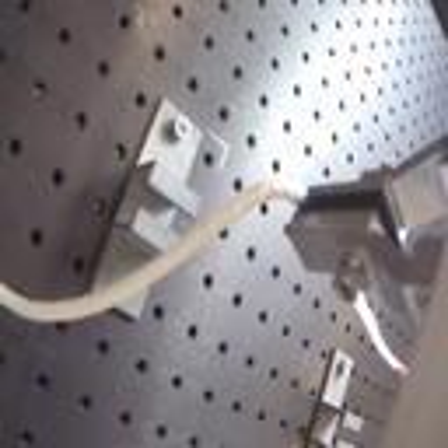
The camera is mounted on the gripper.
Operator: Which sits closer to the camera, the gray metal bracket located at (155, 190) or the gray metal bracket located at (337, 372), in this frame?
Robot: the gray metal bracket located at (155, 190)
